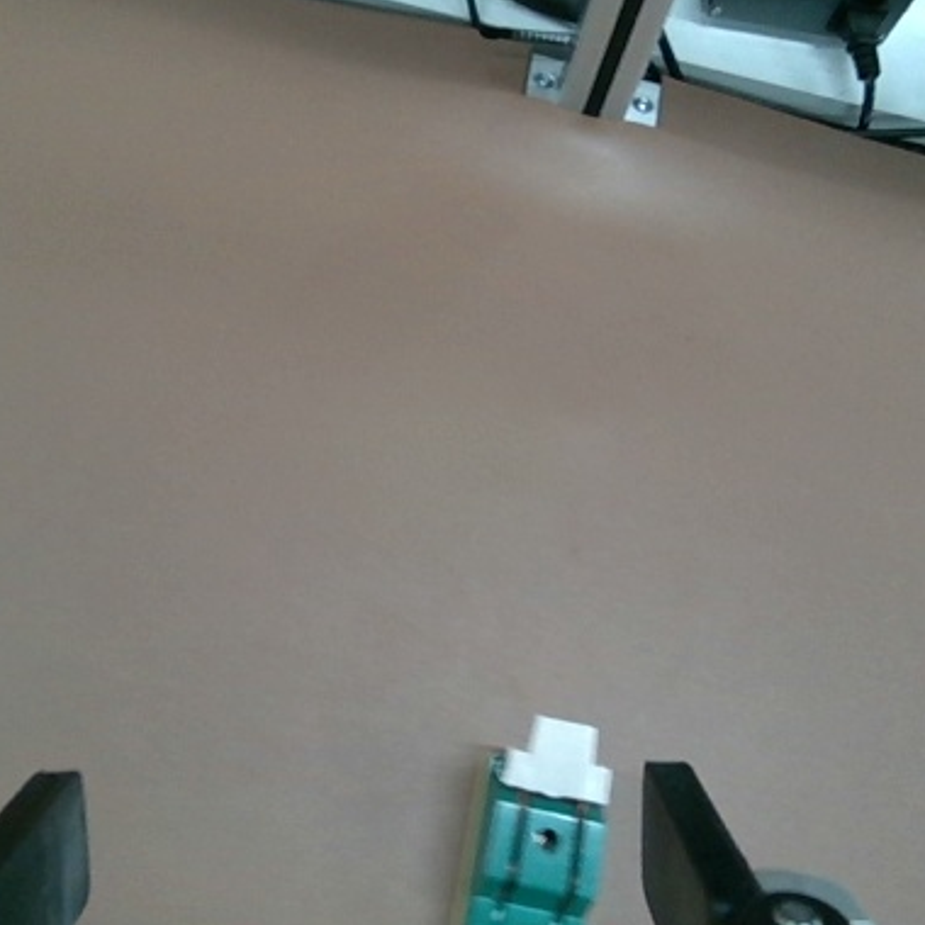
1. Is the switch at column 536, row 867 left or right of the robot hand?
right
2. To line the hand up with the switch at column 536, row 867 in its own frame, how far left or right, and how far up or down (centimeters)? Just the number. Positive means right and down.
[4.8, 10.5]
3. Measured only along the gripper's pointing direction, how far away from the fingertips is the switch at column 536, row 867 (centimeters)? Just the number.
15.8
